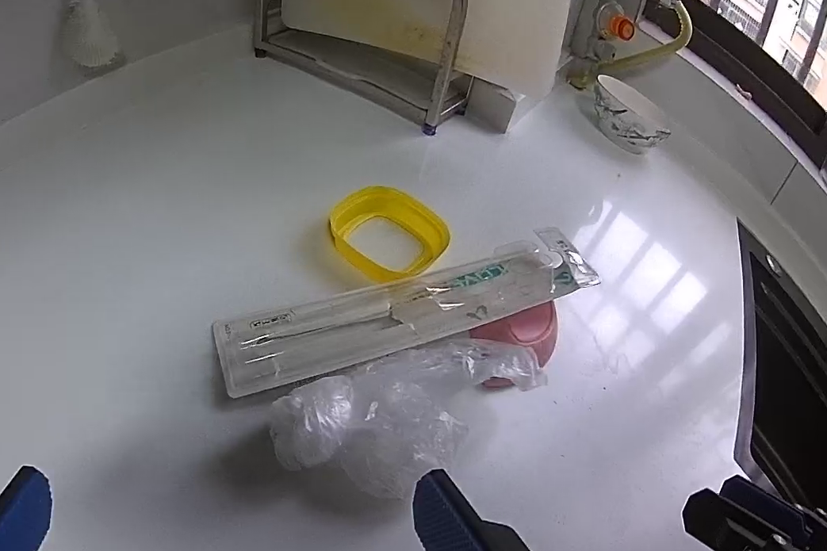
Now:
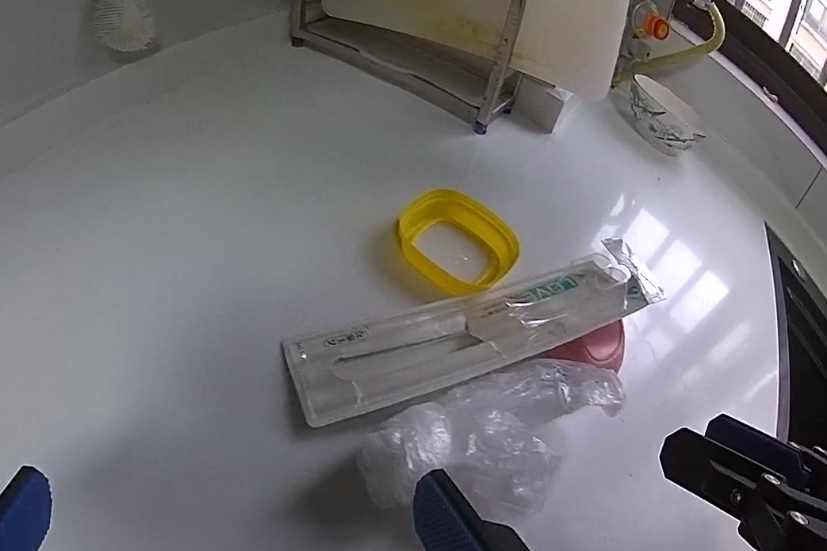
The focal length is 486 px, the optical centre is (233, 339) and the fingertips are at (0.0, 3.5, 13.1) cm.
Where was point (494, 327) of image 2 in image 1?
[416, 310]
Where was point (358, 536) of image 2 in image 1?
[272, 498]
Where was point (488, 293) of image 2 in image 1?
[415, 280]
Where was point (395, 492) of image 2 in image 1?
[296, 454]
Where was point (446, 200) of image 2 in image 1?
[381, 196]
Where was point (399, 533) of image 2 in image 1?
[310, 497]
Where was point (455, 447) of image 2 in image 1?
[355, 413]
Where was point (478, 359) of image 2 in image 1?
[394, 338]
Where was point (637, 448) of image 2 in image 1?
[568, 429]
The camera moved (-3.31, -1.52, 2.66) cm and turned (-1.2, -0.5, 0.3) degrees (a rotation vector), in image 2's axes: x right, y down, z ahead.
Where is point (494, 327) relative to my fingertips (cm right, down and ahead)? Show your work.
In image 1: (416, 310)
Lens distortion: too large to triangulate
Estimated depth: about 22.6 cm
Right of the camera: about 13.5 cm
Down from the camera: about -0.7 cm
Offset = (right, down, depth) - fingertips = (13.5, -0.7, 22.6) - (0.0, 3.5, 13.1) = (13.5, -4.2, 9.5) cm
Between the fingers? no
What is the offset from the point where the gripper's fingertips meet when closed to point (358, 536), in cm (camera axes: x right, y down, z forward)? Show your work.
In image 1: (272, 498)
Lens distortion: too large to triangulate
Estimated depth: about 18.8 cm
Right of the camera: about 5.3 cm
Down from the camera: about 8.3 cm
Offset = (right, down, depth) - fingertips = (5.3, 8.3, 18.8) - (0.0, 3.5, 13.1) = (5.3, 4.8, 5.7) cm
Between the fingers? no
